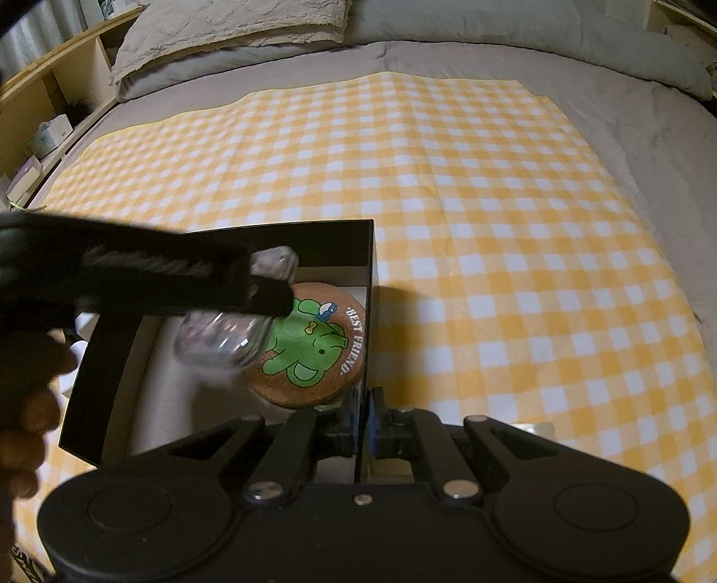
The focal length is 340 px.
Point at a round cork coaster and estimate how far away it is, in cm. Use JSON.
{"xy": [312, 357], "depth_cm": 22.1}
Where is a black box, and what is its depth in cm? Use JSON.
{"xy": [128, 355], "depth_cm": 21.3}
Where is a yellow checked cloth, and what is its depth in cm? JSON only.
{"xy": [529, 298], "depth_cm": 24.1}
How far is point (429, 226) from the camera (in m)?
0.29
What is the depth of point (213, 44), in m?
0.60
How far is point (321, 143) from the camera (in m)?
0.38
